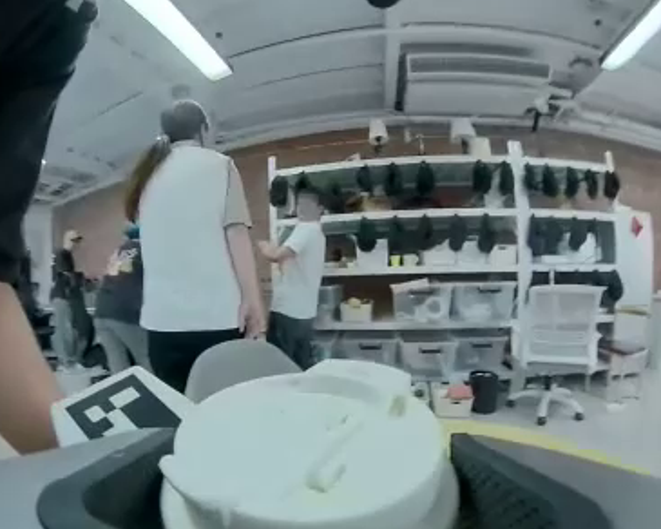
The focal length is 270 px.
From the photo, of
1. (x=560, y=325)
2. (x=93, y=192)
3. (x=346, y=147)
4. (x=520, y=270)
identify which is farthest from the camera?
(x=93, y=192)

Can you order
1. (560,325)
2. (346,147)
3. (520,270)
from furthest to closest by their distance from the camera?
(346,147)
(520,270)
(560,325)

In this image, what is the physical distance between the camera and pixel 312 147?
296.2 centimetres

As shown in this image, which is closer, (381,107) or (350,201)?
(350,201)

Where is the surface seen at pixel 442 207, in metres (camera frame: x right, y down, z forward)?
(0.961, -0.501, 2.296)

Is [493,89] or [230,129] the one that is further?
[230,129]

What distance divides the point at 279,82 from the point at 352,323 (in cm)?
243.6

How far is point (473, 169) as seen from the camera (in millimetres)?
2033

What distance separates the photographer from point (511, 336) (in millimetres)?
1877

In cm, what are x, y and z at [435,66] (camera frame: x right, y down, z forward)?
(87.1, -165.4, 200.5)

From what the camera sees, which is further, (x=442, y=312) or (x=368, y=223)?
(x=368, y=223)

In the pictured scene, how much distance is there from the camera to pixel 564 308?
1.41 m

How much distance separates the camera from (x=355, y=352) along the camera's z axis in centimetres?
213.8

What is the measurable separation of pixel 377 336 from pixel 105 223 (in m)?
4.17

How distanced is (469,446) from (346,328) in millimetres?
2118

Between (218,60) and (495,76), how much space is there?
85.54 inches

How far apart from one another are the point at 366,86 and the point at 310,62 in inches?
26.00

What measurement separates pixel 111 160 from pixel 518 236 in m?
5.18

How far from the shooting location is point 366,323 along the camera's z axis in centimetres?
212.6

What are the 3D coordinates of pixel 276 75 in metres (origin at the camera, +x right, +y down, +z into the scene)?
(-0.498, -1.849, 2.417)

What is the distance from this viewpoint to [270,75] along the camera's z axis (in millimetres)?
2412

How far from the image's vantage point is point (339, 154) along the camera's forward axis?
2898 mm

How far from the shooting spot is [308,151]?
2.97m
